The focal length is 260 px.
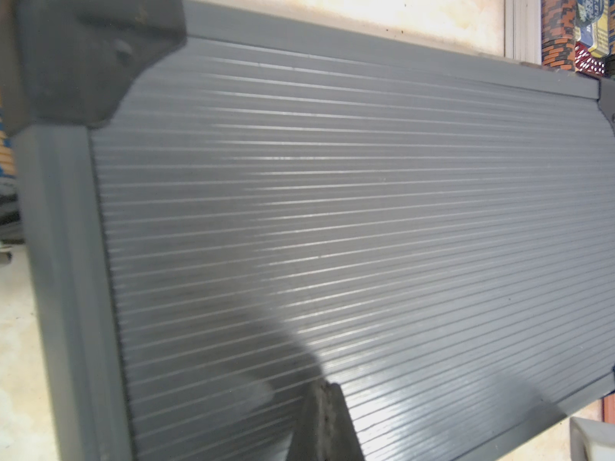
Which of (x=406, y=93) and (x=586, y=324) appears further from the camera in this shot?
(x=586, y=324)

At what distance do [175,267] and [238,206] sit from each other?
0.026 m

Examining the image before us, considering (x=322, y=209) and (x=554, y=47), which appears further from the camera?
(x=554, y=47)

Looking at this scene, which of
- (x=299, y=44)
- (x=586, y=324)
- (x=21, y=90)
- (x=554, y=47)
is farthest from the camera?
(x=554, y=47)

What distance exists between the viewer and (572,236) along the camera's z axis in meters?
0.152

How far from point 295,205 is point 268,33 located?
0.056m

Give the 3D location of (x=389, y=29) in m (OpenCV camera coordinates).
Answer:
(0.071, -0.161, 0.225)

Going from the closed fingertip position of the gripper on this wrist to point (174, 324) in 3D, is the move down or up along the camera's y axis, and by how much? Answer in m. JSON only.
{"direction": "up", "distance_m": 0.027}

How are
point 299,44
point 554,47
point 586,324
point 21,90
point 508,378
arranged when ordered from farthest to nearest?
point 554,47 > point 586,324 > point 508,378 > point 299,44 > point 21,90

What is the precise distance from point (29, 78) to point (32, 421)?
0.553ft

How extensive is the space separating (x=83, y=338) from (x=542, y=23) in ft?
1.333

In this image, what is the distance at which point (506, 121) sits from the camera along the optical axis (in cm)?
13.2

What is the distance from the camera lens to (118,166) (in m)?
0.076

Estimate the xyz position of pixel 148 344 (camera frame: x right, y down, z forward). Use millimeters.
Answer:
(-47, 32, 76)

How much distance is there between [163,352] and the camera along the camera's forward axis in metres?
0.077

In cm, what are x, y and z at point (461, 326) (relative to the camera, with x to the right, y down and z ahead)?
(7.2, 4.2, 11.8)

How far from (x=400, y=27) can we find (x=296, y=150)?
212 millimetres

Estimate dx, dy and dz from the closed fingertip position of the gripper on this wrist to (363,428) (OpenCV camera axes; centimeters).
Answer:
(1.9, 1.9, 0.5)

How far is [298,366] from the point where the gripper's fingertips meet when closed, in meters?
0.010

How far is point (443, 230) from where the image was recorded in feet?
0.381

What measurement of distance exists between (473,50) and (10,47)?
328 millimetres

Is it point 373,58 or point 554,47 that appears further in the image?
point 554,47

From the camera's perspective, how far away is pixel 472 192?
12.3 cm

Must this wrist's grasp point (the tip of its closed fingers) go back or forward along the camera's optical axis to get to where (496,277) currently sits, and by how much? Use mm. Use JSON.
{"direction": "forward", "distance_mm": 34}

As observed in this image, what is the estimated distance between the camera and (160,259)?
78mm

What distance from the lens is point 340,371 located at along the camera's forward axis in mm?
96

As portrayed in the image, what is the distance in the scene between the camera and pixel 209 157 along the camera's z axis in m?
0.084
